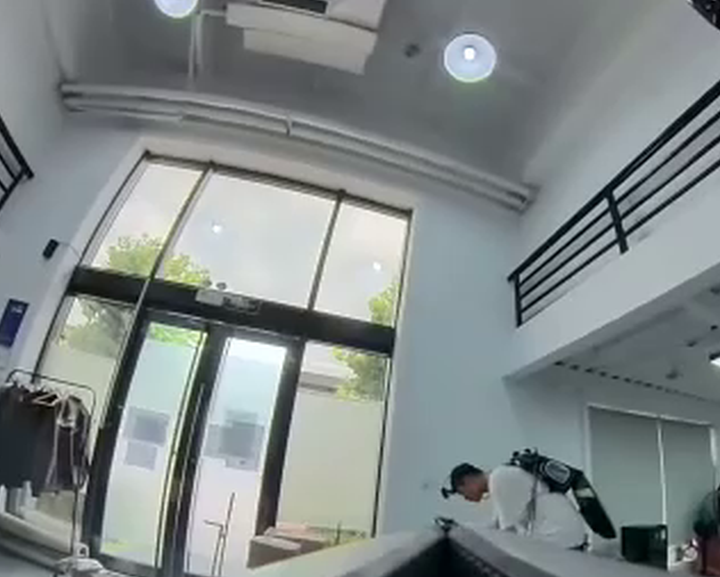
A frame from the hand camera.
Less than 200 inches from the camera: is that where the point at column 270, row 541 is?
Yes.
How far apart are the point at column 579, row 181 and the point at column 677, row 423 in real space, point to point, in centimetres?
380.2
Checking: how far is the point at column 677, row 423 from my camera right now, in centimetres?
333.4
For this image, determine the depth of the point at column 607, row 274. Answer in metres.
2.103
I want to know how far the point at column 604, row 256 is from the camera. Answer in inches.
97.0
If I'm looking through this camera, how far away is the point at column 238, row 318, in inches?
134.0
